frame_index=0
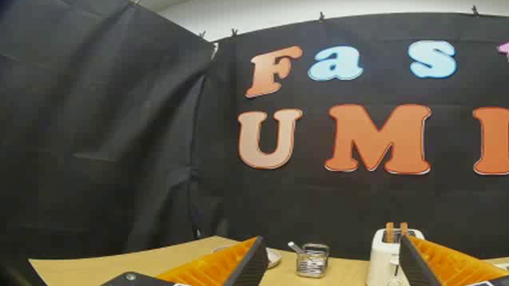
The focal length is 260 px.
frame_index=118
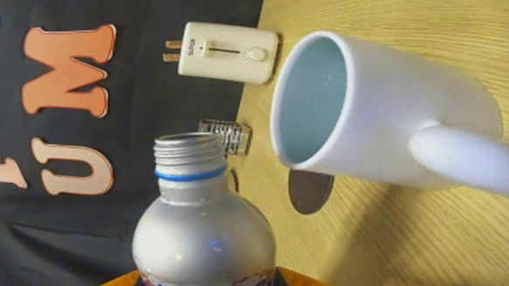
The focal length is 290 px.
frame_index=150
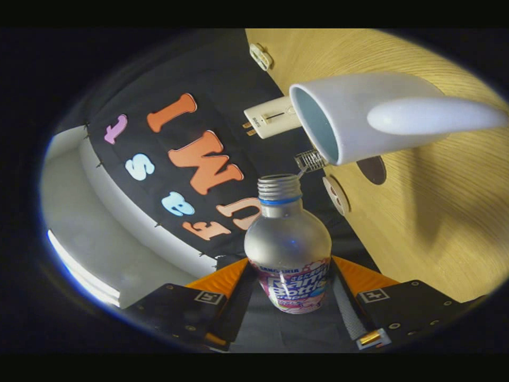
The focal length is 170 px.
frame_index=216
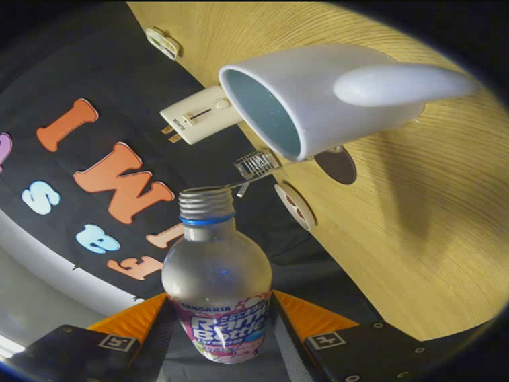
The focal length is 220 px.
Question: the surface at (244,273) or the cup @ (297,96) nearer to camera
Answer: cup @ (297,96)

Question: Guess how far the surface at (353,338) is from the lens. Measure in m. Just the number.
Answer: 0.065

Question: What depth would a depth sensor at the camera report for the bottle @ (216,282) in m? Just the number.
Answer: 0.098

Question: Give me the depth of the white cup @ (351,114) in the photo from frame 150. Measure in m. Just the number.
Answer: 0.067

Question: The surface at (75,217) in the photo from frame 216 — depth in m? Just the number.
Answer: 0.722

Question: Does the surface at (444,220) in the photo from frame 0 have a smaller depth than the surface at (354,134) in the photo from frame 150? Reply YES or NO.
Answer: NO.

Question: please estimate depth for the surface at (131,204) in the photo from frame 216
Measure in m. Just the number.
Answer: 0.810

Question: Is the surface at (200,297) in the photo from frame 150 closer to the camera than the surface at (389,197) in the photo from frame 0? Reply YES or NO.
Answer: YES.

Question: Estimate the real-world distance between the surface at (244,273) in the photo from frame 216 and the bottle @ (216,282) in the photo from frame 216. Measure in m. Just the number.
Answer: 0.015

